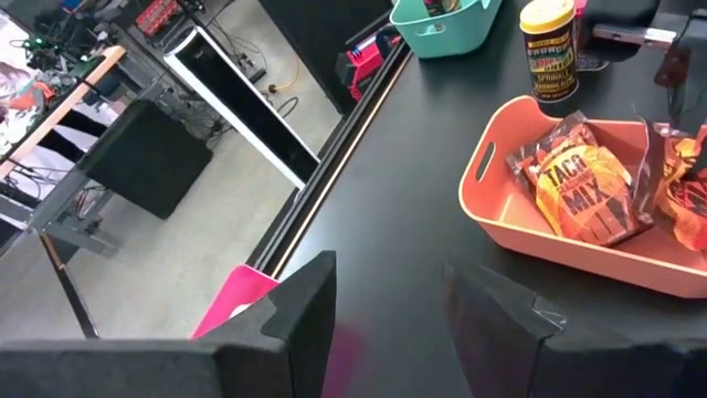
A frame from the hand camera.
**Question:** Am I right that point <132, 252> is closer to the camera than point <440, 364>, or not?
**Answer:** no

**Question:** distance from point <609, 295> to point <151, 302>?
**Answer:** approx. 227.4 cm

**Question:** Is point <609, 295> or is point <51, 147> the farther one from the camera?
**Answer:** point <51, 147>

**Question:** Compute the depth of point <425, 302> in camera coordinates.
**Answer:** approx. 36.8 cm

**Question:** So is point <446, 236> further from the camera than 22 cm, would you say?
**Answer:** yes

**Question:** the depth at point <151, 302>?
**Answer:** approx. 203.1 cm

**Question:** Straight-line distance, point <51, 147> to point <440, 364>?
**Answer:** approx. 298.9 cm

